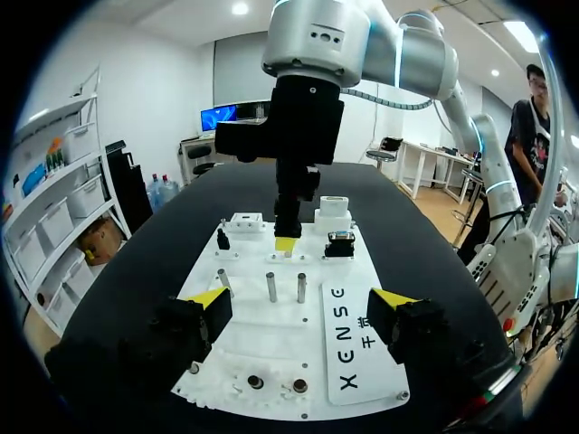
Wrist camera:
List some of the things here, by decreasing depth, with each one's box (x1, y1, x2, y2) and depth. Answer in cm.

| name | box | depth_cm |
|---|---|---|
| computer monitor | [201, 105, 237, 132] | 250.4 |
| black stool | [187, 145, 215, 176] | 198.4 |
| white plastic block | [226, 212, 265, 233] | 30.8 |
| white plastic block | [315, 209, 352, 235] | 30.7 |
| white plastic block | [319, 196, 349, 217] | 29.8 |
| silver metal peg | [266, 272, 278, 303] | 17.3 |
| silver metal peg | [298, 273, 306, 304] | 17.2 |
| white plastic board | [173, 223, 409, 420] | 15.0 |

